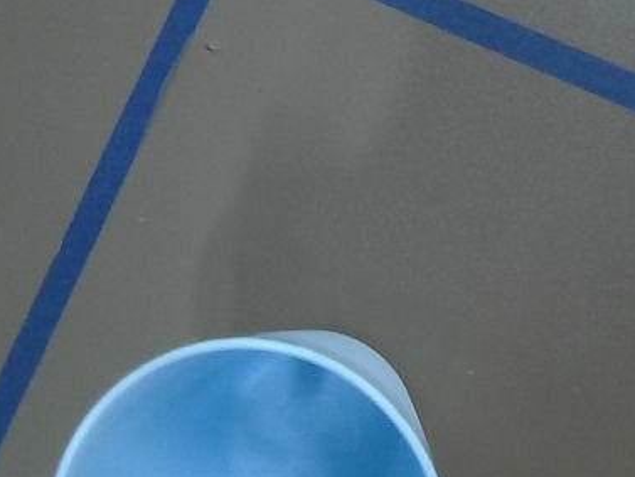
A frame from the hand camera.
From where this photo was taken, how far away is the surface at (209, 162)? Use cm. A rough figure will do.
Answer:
24
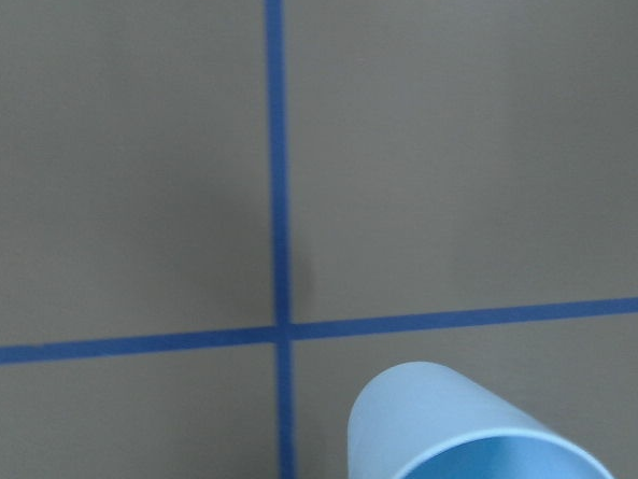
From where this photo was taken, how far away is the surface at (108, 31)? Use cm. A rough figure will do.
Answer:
26
